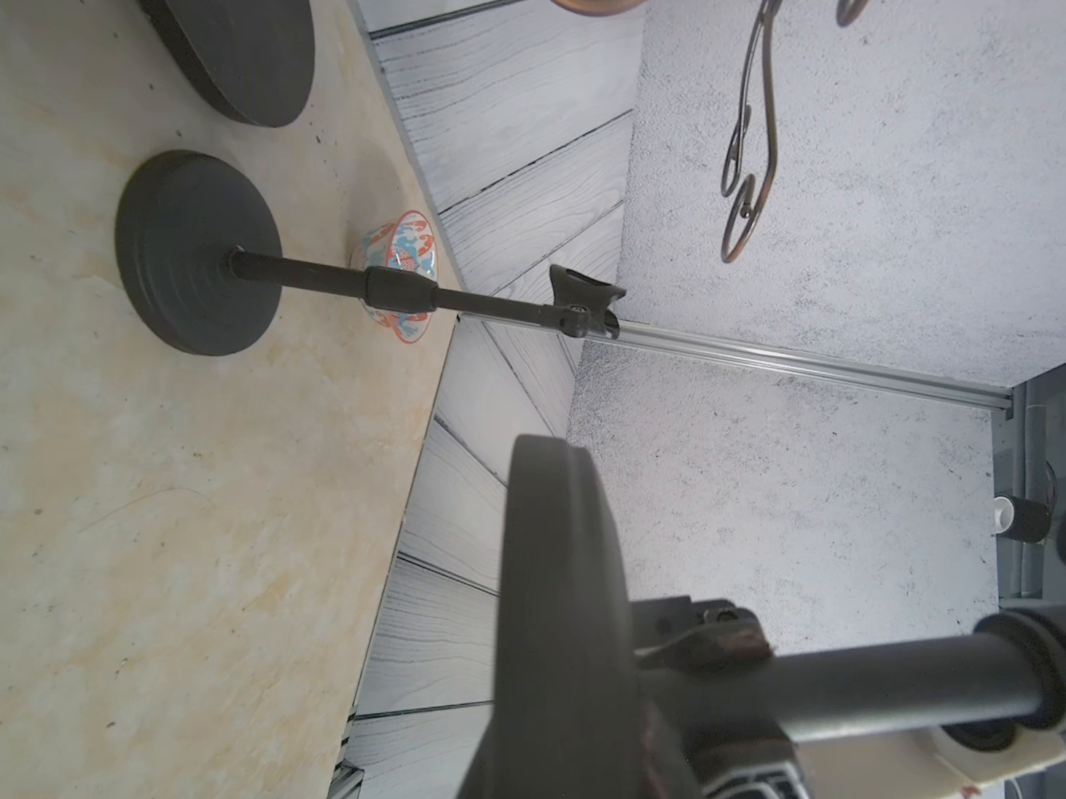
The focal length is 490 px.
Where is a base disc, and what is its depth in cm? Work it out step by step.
Position in the image: (194, 213)
Endpoints: (116, 253), (280, 253)
Size in pixels = 280 - 116 = 164 px
Real size ≈ 10.1 cm
Distance from the camera = focal length * real size / size in pixels = 490 * 10.1 / 164 = 30.2 cm
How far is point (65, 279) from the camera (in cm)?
24.2
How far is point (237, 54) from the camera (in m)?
0.293
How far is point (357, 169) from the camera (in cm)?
45.9
